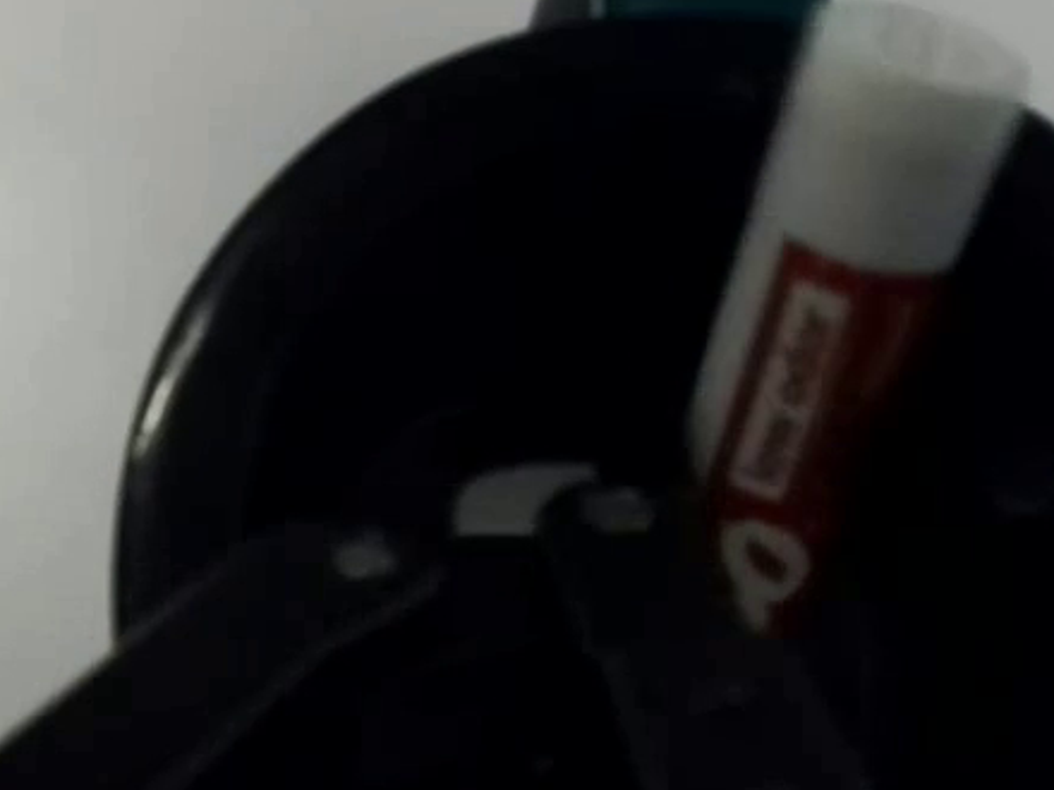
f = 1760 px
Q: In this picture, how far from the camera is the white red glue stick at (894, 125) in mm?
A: Approximately 139 mm.
